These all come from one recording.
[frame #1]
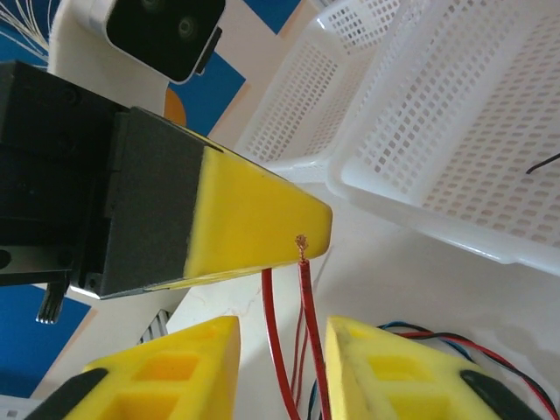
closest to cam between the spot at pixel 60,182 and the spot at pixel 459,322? spot at pixel 60,182
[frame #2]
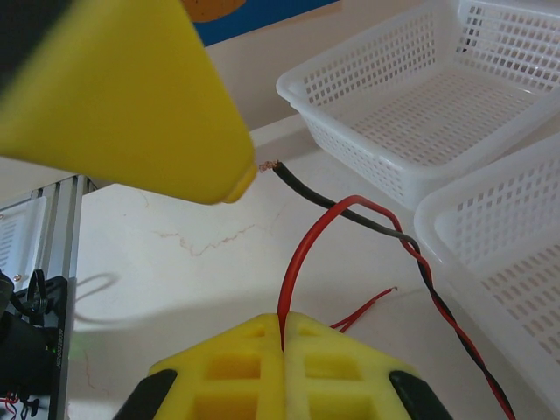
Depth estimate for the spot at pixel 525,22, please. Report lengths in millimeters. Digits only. 457
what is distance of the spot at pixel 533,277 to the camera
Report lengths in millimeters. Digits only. 315
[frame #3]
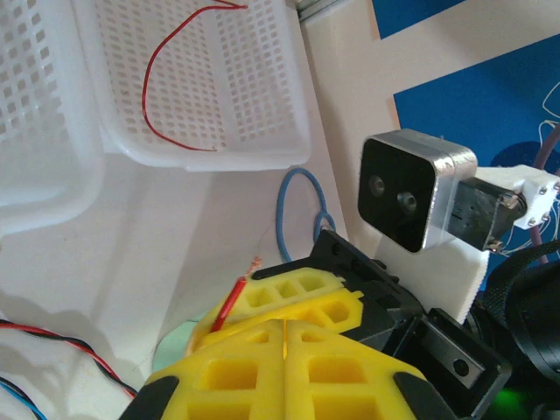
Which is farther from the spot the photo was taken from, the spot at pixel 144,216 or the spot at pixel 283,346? spot at pixel 144,216
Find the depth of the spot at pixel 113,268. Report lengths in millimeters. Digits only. 310
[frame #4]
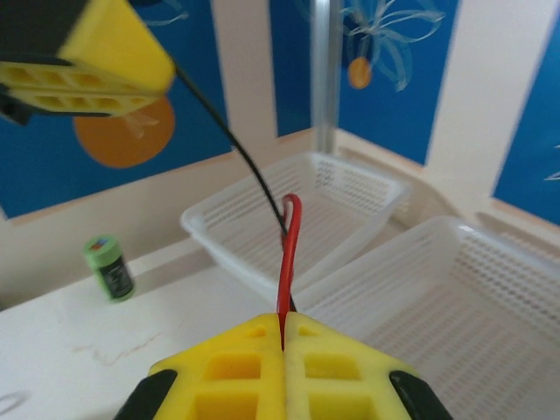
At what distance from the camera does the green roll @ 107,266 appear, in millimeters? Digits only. 520
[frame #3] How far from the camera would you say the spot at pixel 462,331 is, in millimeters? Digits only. 134
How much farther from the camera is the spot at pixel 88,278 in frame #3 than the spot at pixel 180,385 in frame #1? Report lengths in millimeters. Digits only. 232
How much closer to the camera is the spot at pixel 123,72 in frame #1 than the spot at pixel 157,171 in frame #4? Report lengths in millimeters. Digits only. 515
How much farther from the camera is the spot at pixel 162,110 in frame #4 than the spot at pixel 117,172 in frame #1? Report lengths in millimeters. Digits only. 496
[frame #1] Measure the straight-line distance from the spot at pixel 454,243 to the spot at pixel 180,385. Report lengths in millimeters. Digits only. 198
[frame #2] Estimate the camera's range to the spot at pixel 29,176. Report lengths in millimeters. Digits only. 551
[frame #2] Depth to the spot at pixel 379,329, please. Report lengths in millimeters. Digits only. 316
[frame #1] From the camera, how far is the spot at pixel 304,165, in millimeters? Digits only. 395
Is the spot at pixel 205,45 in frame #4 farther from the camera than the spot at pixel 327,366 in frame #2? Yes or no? yes
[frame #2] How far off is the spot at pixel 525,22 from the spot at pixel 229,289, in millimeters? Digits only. 519
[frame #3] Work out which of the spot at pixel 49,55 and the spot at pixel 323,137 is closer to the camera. spot at pixel 49,55
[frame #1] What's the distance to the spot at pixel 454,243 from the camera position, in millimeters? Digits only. 212
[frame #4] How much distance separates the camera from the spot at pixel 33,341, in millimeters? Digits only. 510
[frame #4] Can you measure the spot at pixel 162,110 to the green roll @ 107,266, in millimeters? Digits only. 281
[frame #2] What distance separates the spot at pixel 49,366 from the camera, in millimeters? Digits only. 348
